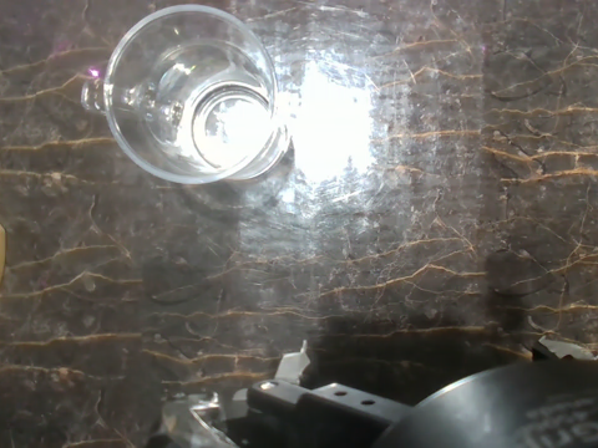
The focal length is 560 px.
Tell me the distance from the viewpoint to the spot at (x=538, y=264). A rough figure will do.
It's 42 centimetres away.
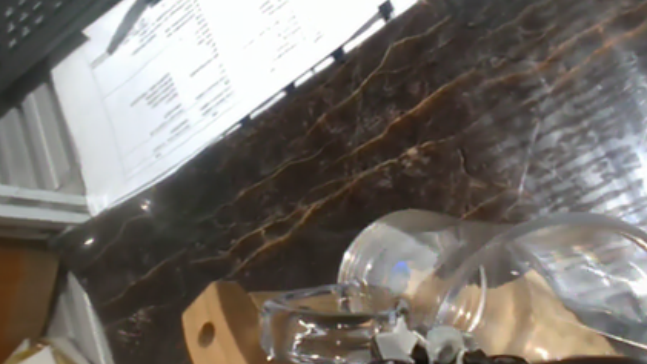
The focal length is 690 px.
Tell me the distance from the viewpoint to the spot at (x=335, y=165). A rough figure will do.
It's 49 centimetres away.
